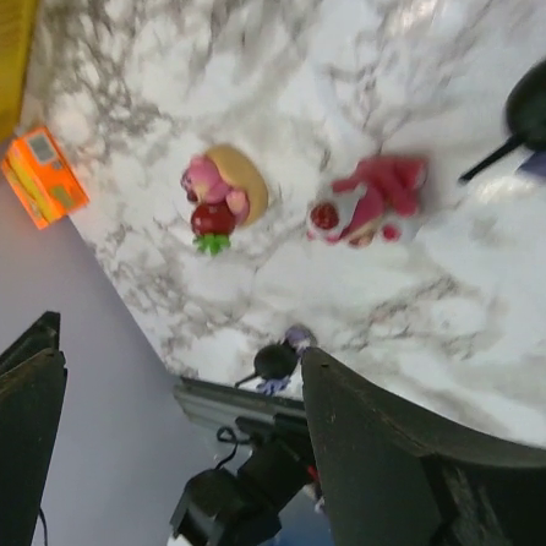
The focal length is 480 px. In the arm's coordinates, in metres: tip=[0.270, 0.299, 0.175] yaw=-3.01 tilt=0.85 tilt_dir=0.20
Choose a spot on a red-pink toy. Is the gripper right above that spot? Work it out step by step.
Red-pink toy: pixel (365, 205)
Going straight down, the gripper lands at: (460, 144)
Offset right in the picture ≈ -0.015 m
Offset up in the picture ≈ -0.022 m
Picture right, in the arm's axes = (cos(yaw), sin(yaw)) = (cos(-3.01), sin(-3.01)) = (-0.991, -0.131)
Picture up, in the arm's axes = (-sin(yaw), cos(yaw)) = (0.131, -0.991)
Move = offset right · picture right + offset up · picture up = -0.015 · (-0.991, -0.131) + (-0.022) · (0.131, -0.991) = (0.012, 0.024) m
Goal = tip + move = (0.270, 0.299) + (0.012, 0.024) = (0.282, 0.323) m
Distance to move = √(0.012² + 0.024²) = 0.027 m
Lined up (within 0.02 m)? 0.027 ≥ 0.02, so no
